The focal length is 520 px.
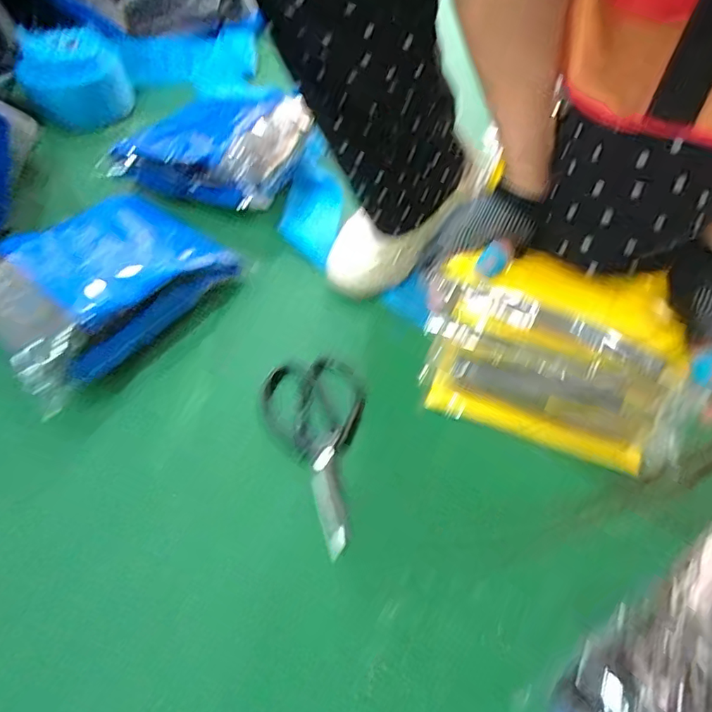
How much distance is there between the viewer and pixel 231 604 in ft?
1.457

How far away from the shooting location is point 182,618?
0.437 metres

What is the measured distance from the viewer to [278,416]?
544mm

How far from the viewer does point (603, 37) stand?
0.356m

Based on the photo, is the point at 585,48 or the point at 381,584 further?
the point at 381,584

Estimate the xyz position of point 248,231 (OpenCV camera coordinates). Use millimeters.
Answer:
(-140, -163, 676)

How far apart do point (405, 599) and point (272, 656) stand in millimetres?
113

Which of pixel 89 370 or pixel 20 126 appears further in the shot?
pixel 20 126

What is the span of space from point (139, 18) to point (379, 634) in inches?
46.91

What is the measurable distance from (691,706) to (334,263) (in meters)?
0.512

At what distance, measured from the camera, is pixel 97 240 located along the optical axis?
58.5 cm

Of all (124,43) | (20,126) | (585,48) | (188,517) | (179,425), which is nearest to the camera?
(585,48)

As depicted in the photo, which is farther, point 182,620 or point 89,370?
point 89,370

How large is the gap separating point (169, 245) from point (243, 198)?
0.121m

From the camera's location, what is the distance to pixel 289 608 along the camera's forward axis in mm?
442

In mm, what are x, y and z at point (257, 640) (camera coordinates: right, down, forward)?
(-78, 225, 430)

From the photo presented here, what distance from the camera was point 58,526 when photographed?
1.586ft

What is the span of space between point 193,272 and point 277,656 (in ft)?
1.318

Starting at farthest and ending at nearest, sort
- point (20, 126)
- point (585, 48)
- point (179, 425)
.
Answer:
point (20, 126)
point (179, 425)
point (585, 48)

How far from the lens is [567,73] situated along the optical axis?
0.369 m

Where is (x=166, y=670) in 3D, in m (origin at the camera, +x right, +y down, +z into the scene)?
(-0.144, 0.239, 0.416)

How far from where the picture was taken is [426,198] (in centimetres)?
58.9

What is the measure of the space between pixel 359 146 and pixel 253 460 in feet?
1.049
